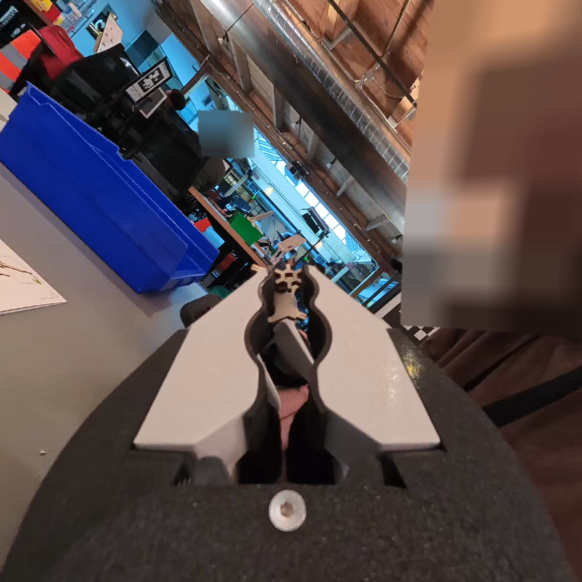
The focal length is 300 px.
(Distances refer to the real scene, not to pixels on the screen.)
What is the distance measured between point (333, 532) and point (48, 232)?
453mm

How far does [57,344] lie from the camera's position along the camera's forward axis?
24.5cm

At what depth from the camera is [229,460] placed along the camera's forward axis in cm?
6.8

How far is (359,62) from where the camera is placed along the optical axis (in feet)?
12.794

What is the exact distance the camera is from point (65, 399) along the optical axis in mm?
212

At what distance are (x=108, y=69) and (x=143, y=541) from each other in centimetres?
317.4

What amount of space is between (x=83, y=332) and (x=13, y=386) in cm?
9.2

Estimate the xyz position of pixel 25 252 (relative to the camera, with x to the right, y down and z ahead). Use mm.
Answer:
(-266, -37, 304)

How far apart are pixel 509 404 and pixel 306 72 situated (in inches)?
189.99

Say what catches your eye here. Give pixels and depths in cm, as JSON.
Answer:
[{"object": "grey table", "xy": [62, 351], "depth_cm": 24.4}, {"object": "blue bin", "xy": [97, 192], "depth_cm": 40.4}]

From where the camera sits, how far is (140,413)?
69 millimetres

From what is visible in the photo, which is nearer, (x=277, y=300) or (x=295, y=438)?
(x=277, y=300)

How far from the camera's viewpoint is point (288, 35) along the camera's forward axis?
11.840 feet

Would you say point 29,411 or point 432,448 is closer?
point 432,448

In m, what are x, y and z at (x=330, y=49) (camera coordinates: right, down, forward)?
(0.487, -2.935, 3.789)

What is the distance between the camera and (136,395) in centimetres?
7.3

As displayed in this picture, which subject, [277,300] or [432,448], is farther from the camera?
[277,300]

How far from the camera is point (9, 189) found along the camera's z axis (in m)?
0.372
